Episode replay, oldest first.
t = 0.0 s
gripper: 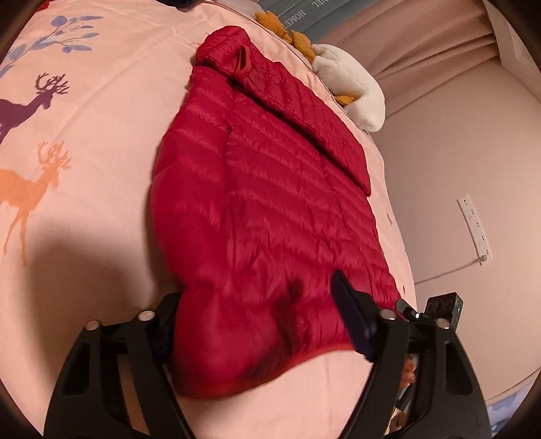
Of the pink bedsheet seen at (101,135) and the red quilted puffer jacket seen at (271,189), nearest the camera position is the pink bedsheet.
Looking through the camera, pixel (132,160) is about 0.11 m away.
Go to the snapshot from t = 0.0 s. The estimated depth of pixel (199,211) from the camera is 0.10 m.
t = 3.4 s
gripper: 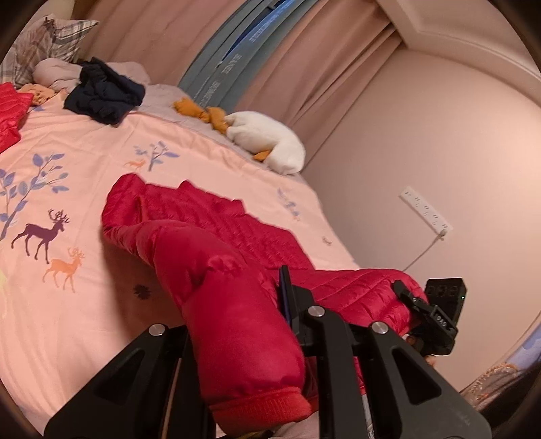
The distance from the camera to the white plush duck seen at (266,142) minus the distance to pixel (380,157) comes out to -0.31 m.
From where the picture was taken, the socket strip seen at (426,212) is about 0.95 m away.
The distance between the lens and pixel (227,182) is 0.72 m.
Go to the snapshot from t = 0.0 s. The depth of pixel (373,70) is 1.12 m.
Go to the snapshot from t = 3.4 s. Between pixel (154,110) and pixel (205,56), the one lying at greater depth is pixel (205,56).
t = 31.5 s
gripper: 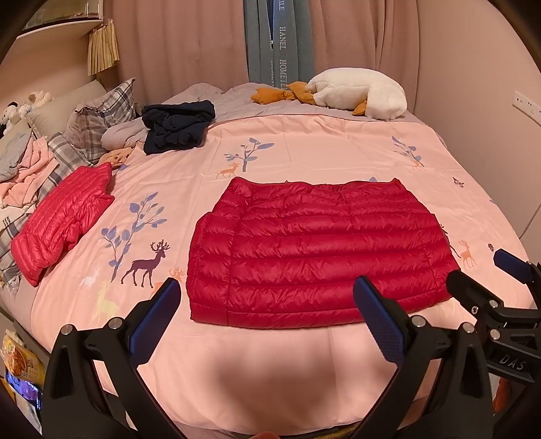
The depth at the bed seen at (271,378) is 0.20 m.
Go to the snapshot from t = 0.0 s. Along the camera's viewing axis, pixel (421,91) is 1.16 m out.
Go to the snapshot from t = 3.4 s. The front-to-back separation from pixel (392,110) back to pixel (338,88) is 0.20 m.
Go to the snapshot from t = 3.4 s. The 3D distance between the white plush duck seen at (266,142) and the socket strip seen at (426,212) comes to 0.98 m.
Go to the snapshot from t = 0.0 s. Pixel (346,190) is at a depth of 0.32 m.
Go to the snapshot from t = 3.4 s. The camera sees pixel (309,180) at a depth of 1.81 m.
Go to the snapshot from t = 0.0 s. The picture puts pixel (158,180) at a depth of 0.11 m.
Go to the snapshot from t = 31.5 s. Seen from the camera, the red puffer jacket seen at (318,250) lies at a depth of 0.26 m.
